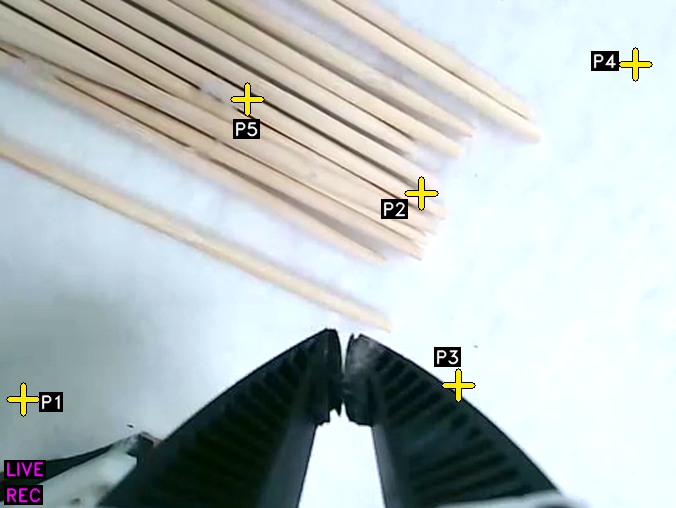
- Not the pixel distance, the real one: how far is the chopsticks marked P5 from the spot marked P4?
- 0.138 meters
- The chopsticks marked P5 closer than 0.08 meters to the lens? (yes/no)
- no
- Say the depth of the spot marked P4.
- 0.206 meters
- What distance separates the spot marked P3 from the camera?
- 0.233 meters
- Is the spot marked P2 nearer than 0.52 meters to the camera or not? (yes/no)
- yes
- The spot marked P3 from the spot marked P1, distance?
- 0.164 meters
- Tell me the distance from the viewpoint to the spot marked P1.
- 0.216 meters
